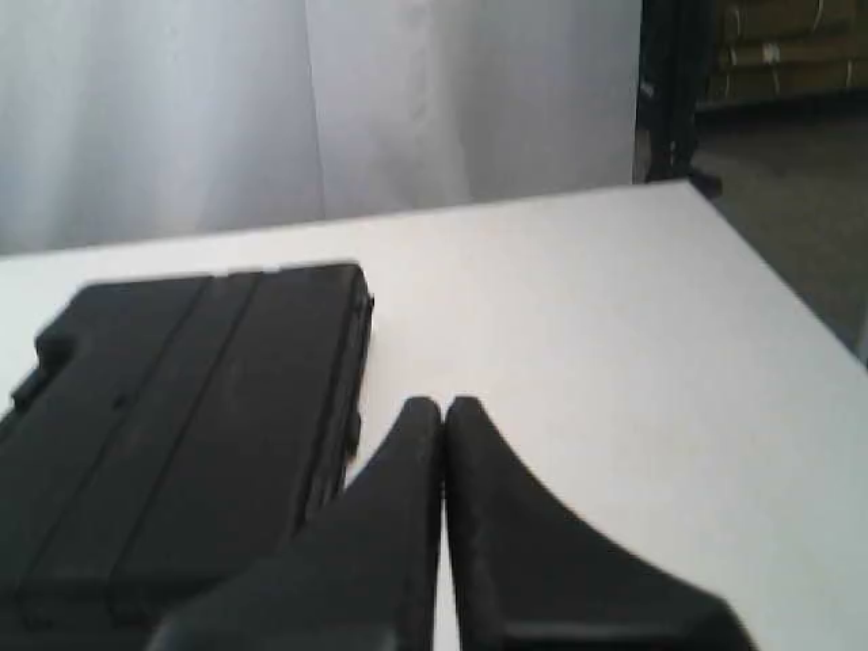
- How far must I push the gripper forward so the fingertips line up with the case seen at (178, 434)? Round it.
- 20 cm
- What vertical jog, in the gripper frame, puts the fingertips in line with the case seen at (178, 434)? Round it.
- 12 cm down
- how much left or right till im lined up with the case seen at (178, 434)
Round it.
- 13 cm left
